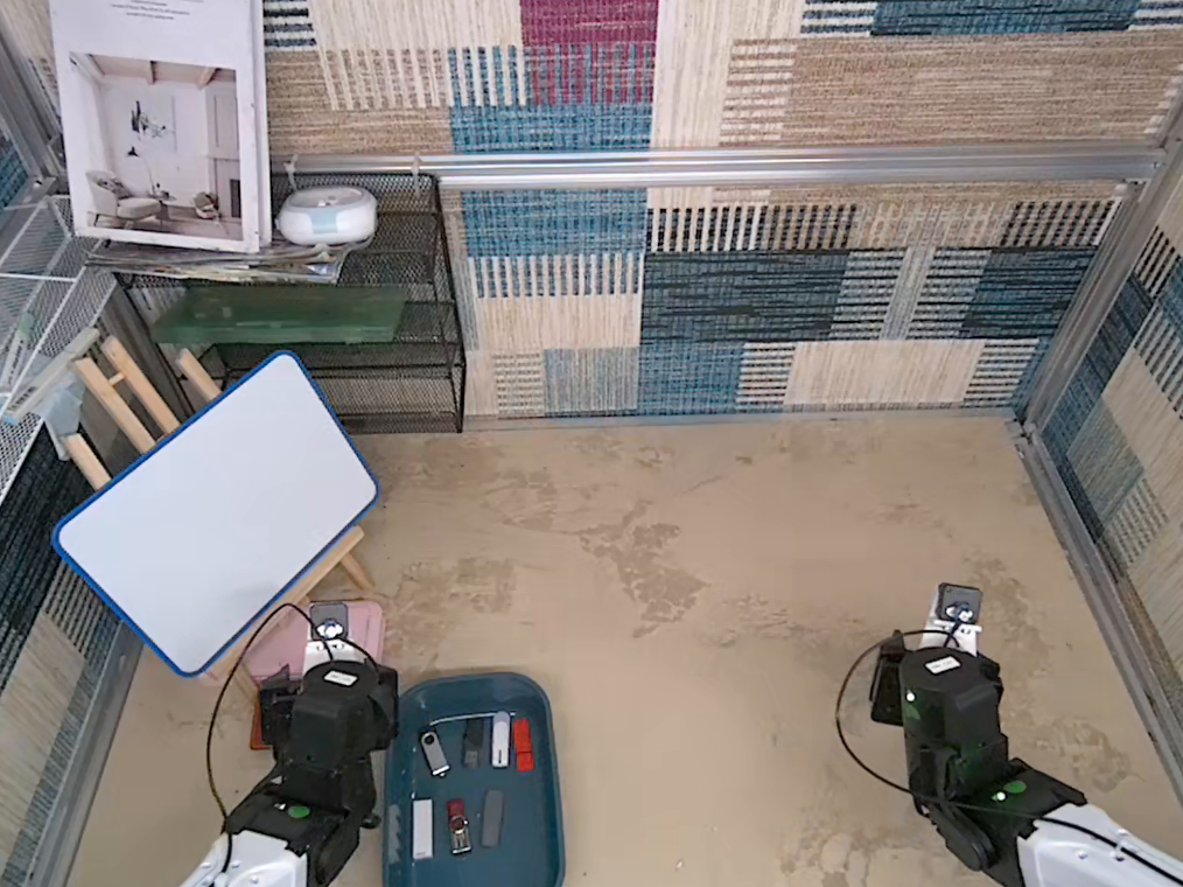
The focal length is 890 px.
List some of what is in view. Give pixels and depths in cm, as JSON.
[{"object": "red usb flash drive", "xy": [526, 760], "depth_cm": 91.0}, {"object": "black wire mesh shelf", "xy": [383, 349], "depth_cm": 117.1}, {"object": "white round device", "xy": [316, 214], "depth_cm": 88.4}, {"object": "wooden easel stand", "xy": [128, 423], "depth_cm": 82.5}, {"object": "Inedia magazine", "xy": [160, 44], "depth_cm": 77.7}, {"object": "green board on shelf", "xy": [204, 313], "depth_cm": 101.2}]
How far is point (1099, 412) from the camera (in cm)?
113.3
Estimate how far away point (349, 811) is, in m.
0.660
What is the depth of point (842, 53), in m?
0.884
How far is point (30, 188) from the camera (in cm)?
92.0
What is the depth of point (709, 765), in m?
0.951
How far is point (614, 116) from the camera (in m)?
0.937
